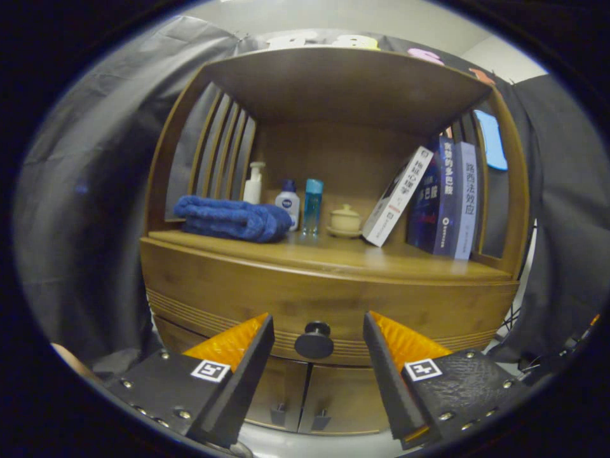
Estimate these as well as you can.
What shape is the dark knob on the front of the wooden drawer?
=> Round
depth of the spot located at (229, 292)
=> 21.3 cm.
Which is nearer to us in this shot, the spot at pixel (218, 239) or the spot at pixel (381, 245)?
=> The spot at pixel (218, 239).
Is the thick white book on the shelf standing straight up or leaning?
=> The white book is leaning to one side.
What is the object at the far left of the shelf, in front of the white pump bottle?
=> A blue towel
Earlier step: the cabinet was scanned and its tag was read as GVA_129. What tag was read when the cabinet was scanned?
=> The cabinet's tag was read as GVA_129.
